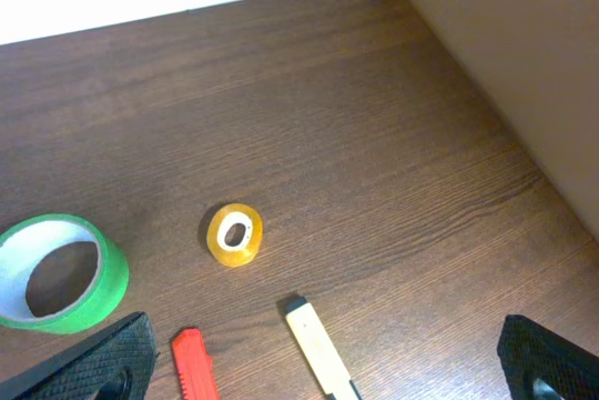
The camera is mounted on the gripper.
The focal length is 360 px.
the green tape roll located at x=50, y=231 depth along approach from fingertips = 189 mm.
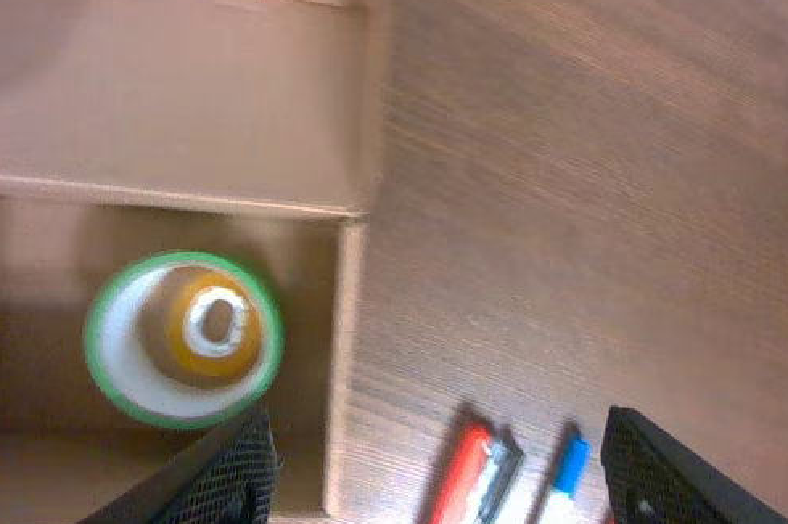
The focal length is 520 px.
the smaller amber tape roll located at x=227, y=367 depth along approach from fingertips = 173 mm.
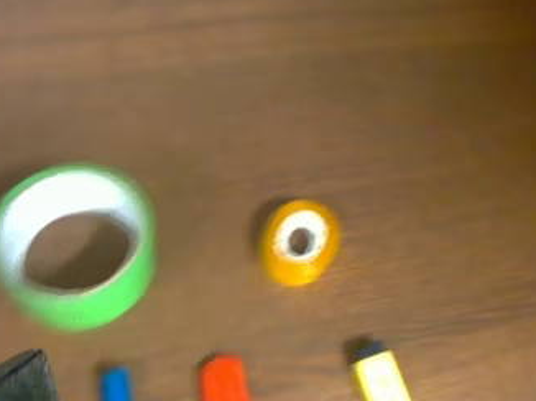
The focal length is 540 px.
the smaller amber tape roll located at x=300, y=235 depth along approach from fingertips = 269 mm.
